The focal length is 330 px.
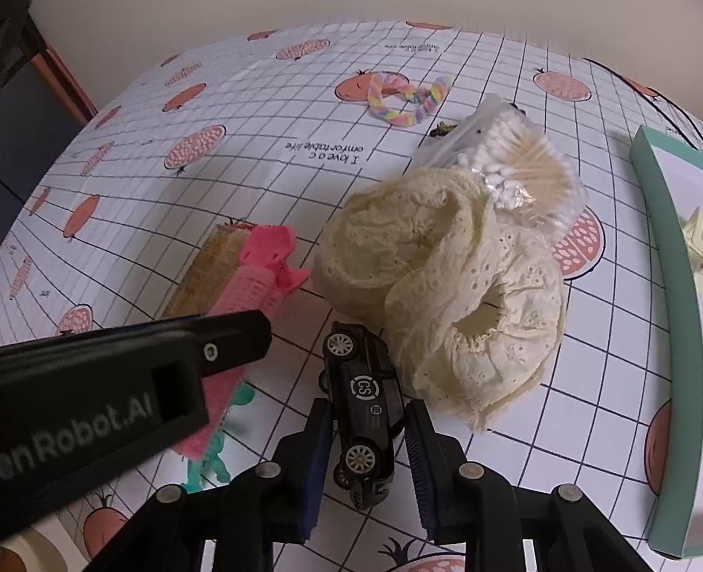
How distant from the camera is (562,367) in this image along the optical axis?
13.3 centimetres

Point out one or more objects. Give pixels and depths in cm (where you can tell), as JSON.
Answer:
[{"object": "teal tray", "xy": [682, 372]}, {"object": "cream lace cloth", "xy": [444, 291]}, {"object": "black toy car", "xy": [363, 404], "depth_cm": 11.2}]

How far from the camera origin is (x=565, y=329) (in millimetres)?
141

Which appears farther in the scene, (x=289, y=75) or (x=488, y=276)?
(x=289, y=75)

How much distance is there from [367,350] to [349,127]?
194 mm

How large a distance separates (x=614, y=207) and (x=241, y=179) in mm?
273

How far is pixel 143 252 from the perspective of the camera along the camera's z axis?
230 mm

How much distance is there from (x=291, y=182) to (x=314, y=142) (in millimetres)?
46

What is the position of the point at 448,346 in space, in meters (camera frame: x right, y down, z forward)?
(0.038, 0.024, 0.126)

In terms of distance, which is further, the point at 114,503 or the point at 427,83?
the point at 427,83

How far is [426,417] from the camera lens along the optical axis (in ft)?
0.333

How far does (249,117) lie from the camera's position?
0.288 m

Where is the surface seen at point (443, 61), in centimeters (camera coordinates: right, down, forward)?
(9.4, -24.4, 28.5)

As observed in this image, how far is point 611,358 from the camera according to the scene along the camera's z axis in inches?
5.05

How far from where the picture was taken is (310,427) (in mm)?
95

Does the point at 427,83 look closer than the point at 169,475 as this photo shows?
No

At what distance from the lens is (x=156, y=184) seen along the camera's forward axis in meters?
0.273

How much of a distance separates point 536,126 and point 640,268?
4.19 inches
